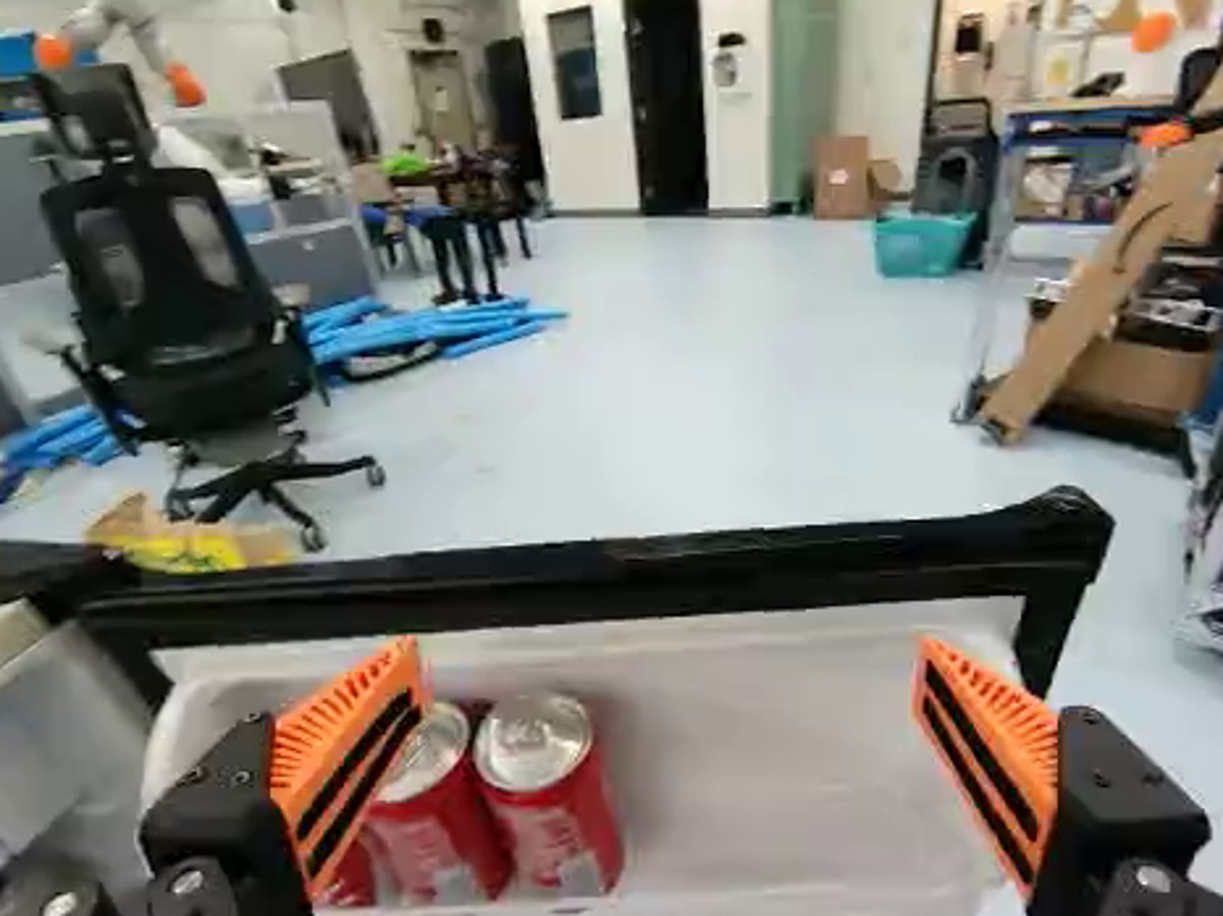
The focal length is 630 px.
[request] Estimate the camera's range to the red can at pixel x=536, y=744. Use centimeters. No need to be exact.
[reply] 28 centimeters
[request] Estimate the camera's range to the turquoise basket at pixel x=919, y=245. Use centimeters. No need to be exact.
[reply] 370 centimeters
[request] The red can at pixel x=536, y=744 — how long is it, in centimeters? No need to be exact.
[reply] 9 centimeters
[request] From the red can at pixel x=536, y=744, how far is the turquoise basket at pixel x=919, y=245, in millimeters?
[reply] 4128 millimeters
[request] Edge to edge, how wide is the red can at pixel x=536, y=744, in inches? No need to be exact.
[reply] 2 inches
